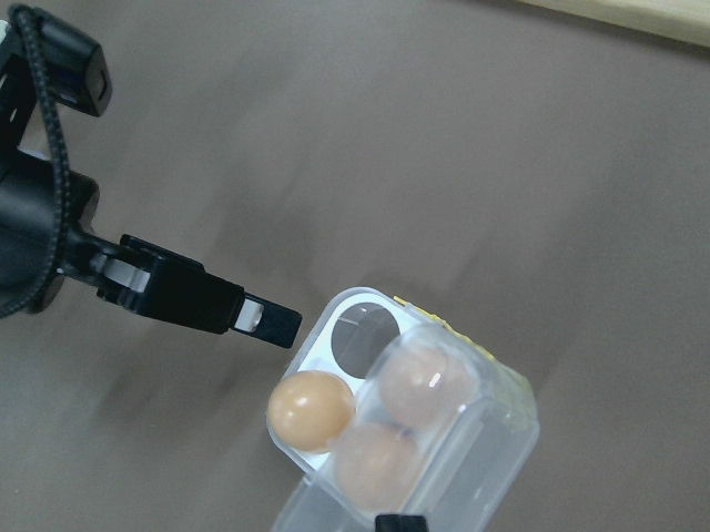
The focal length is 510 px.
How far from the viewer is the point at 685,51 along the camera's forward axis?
11.33 inches

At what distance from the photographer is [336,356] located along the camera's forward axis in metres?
0.287

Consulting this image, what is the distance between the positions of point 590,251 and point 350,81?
21.2 cm

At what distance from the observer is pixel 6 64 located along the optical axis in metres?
0.223

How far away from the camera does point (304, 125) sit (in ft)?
1.274

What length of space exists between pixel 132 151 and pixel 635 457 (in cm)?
44.6

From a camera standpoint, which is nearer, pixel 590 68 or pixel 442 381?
pixel 442 381

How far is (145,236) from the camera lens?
425mm

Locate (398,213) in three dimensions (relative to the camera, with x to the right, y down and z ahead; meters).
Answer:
(0.028, -0.033, 0.333)

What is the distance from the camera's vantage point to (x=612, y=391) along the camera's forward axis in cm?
25.5

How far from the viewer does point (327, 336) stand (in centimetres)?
29.3

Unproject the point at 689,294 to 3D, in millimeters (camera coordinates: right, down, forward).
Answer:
(165, 15, 253)

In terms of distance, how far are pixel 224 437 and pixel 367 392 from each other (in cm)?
12.9

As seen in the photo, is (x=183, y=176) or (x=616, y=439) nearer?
(x=616, y=439)

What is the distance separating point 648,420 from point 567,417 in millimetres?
36

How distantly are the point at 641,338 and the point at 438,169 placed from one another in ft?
0.501

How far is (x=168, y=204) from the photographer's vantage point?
0.425m

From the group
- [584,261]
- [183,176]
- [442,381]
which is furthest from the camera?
[183,176]

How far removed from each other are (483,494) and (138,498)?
0.247 metres

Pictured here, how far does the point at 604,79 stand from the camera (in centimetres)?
30.3

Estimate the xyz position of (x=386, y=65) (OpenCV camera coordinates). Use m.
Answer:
(0.022, -0.144, 0.373)

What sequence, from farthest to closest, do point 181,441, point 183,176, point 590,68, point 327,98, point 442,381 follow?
point 183,176
point 327,98
point 181,441
point 590,68
point 442,381

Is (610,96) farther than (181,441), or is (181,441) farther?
(181,441)
